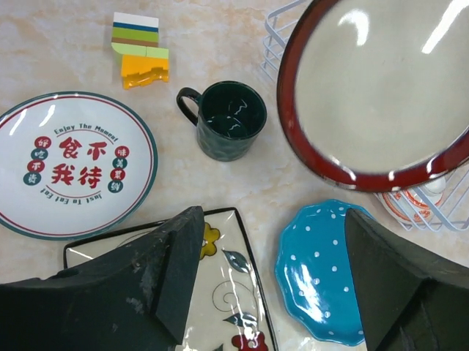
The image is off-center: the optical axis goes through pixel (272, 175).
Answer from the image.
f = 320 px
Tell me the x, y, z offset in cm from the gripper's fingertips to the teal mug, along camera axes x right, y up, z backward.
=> -6.6, 10.4, -34.0
